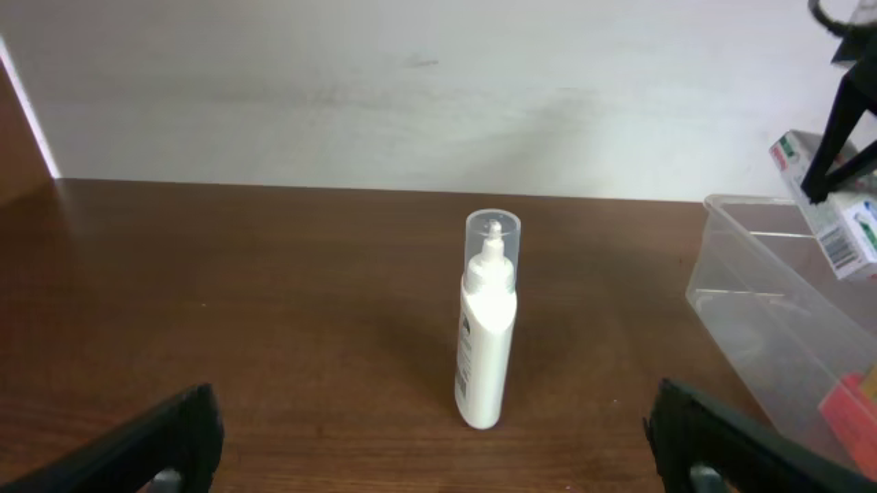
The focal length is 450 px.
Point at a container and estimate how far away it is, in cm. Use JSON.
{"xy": [789, 319], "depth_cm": 28.3}
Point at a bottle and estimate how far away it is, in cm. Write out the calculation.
Pixel: (488, 299)
Edges: (461, 318), (513, 321)
Size in pixels = sqrt((513 - 461)^2 + (321 - 318)^2) = 52 px
Actual size ≈ 2.9 cm
Distance from the camera = focal length * actual size / size in pixels = 450 * 2.9 / 52 = 25.1 cm
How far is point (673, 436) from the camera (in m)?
0.086
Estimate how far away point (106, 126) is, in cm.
58.9
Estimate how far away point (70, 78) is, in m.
0.561
